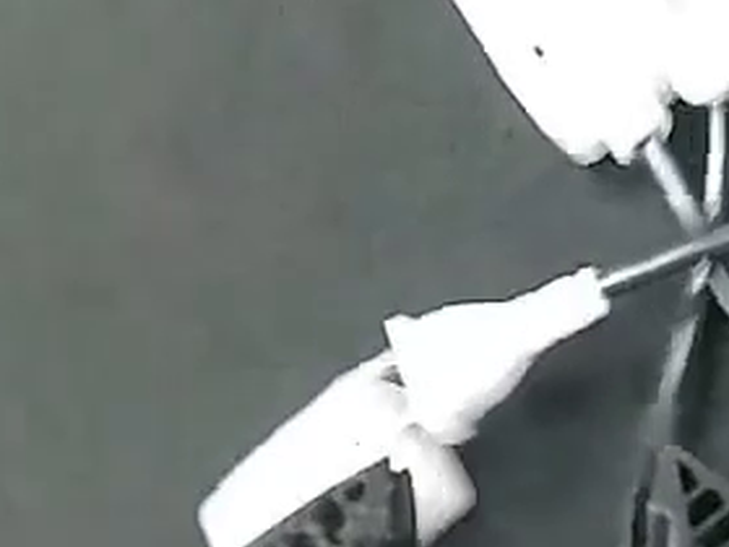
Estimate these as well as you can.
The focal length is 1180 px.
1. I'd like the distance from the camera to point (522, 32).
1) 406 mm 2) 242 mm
2)
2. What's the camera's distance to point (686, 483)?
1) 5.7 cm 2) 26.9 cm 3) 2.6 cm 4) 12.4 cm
4)
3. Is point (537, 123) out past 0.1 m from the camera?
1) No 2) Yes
2)
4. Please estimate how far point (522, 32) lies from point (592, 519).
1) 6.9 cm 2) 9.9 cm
2)
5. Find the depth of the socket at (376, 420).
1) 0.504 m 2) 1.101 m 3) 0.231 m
3)
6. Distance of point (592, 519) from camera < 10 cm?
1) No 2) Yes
1)
